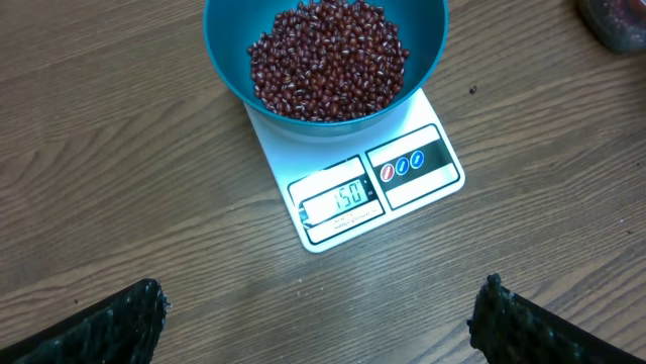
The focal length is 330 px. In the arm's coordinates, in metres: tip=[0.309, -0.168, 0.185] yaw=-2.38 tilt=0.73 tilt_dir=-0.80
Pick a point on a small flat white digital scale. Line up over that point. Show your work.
Small flat white digital scale: at (375, 187)
Spot straight below the gripper: (325, 282)
Gap right in the picture ≈ 0.043 m
Gap up in the picture ≈ 0.080 m
Picture right, in the arm's axes = (cos(yaw), sin(yaw)) = (cos(-2.38), sin(-2.38)) = (-0.724, -0.690)
Picture up, in the arm's axes = (-sin(yaw), cos(yaw)) = (0.690, -0.724)
Move = gap right × picture right + gap up × picture up = 0.043 × (-0.724, -0.690) + 0.080 × (0.690, -0.724) = (0.024, -0.088) m
New position = tip + move = (0.309, -0.168) + (0.024, -0.088) = (0.333, -0.256) m
Length of the move = √(0.024² + (-0.088)²) = 0.091 m
Lined up before moving (within 0.02 m)? 0.091 ≥ 0.02, so no
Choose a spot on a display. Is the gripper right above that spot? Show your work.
Display: at (347, 197)
Spot straight below the gripper: (325, 282)
Gap right in the picture ≈ 0.018 m
Gap up in the picture ≈ 0.071 m
Picture right, in the arm's axes = (cos(yaw), sin(yaw)) = (cos(-2.38), sin(-2.38)) = (-0.724, -0.690)
Picture up, in the arm's axes = (-sin(yaw), cos(yaw)) = (0.690, -0.724)
Move = gap right × picture right + gap up × picture up = 0.018 × (-0.724, -0.690) + 0.071 × (0.690, -0.724) = (0.036, -0.064) m
New position = tip + move = (0.309, -0.168) + (0.036, -0.064) = (0.345, -0.232) m
Length of the move = √(0.036² + (-0.064)²) = 0.073 m
Lined up (within 0.02 m)? 0.073 ≥ 0.02, so no
